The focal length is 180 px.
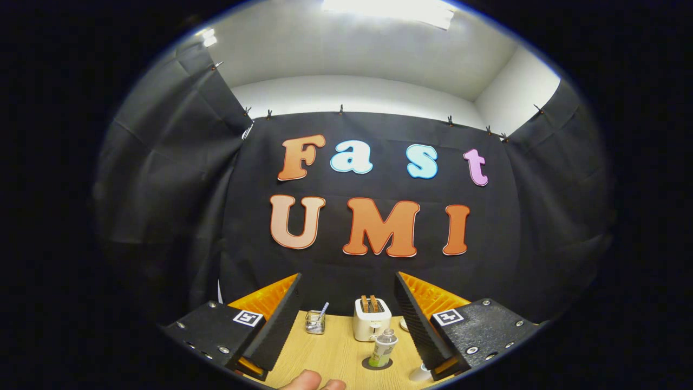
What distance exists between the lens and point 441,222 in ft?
2.496

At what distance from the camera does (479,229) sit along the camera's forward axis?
0.752m

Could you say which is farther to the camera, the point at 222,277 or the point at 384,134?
the point at 384,134

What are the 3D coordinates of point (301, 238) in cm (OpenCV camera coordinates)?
(-21.7, 17.9, 73.7)

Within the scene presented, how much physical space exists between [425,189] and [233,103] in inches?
49.02

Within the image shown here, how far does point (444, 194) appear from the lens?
0.807m

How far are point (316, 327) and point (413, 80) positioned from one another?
267.3 centimetres

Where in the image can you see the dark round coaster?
(366, 364)

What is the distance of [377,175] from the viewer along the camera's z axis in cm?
83.5

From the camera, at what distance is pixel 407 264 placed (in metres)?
0.700

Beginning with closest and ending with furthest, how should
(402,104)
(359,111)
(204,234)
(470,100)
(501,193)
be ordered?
(204,234) < (501,193) < (359,111) < (402,104) < (470,100)

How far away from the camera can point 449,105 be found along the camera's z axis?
4.939ft

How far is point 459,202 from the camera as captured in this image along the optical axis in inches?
31.35

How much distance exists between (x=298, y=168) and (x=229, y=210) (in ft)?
1.518

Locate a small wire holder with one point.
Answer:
(314,321)

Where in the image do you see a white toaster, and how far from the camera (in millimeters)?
[372,319], 431 millimeters

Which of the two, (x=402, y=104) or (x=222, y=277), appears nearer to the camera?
(x=222, y=277)

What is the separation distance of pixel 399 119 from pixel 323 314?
4.126 ft

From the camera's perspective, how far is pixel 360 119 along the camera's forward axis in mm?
1005

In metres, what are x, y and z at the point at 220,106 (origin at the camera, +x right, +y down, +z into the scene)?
(-0.721, -0.606, 0.630)
